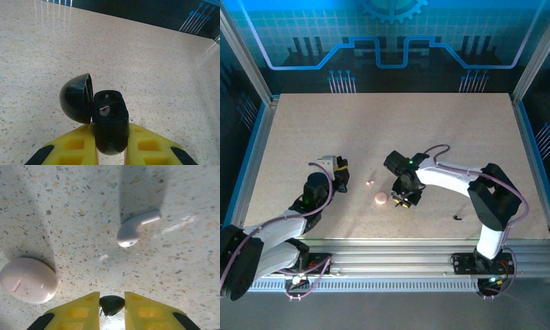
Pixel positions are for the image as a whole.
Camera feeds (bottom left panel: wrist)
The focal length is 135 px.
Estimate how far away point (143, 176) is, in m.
0.076
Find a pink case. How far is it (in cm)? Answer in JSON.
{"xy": [28, 280], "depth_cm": 10.9}
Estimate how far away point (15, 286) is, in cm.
11.3
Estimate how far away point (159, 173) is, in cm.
7.4
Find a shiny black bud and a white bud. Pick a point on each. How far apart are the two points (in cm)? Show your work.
Shiny black bud: at (111, 305), depth: about 8.5 cm
White bud: at (128, 232), depth: about 8.6 cm
Gap across the image: about 4.8 cm
Depth gap = 8.6 - 8.5 = 0.1 cm
Total distance = sqrt(gap across the image^2 + depth gap^2) = sqrt(4.8^2 + 0.1^2) = 4.8 cm
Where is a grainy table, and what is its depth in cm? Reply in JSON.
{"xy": [68, 209], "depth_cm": 9.3}
